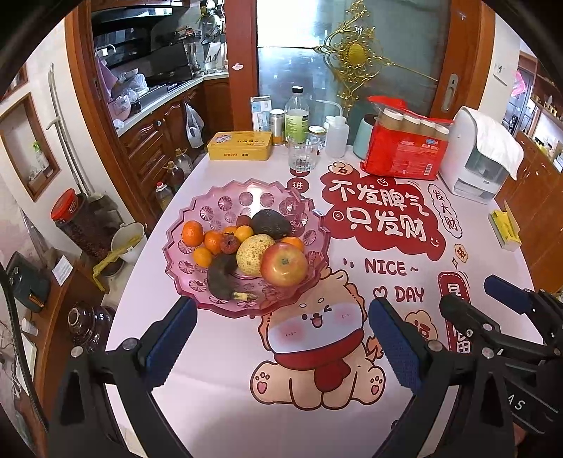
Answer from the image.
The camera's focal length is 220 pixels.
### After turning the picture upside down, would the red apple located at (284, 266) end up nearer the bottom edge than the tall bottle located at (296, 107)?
No

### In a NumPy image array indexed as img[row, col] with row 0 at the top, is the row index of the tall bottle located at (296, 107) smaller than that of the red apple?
Yes

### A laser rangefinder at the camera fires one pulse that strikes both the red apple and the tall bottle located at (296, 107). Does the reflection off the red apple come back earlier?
Yes

